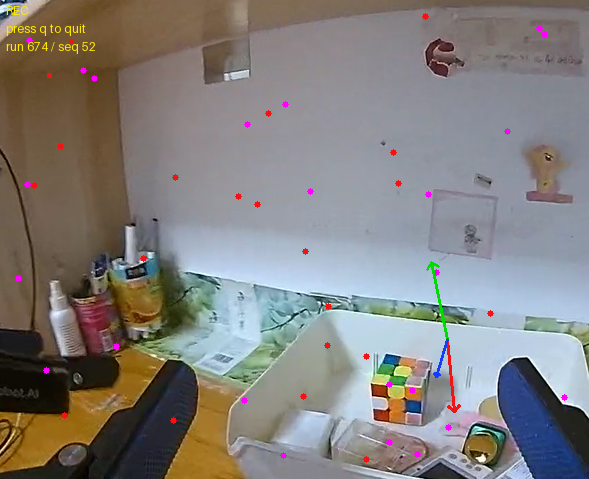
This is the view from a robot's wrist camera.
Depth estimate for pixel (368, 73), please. Depth: 445mm.
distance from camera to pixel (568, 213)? Roughly 371mm from the viewpoint.
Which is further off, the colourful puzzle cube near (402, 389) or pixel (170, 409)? It would be the colourful puzzle cube near (402, 389).
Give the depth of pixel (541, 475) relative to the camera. I'd estimate 73mm.
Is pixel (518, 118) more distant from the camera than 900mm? No
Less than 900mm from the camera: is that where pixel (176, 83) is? Yes
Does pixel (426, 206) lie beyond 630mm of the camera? No
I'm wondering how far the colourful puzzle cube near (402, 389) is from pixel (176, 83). About 516mm apart.
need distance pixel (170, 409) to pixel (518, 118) Just about 413mm.
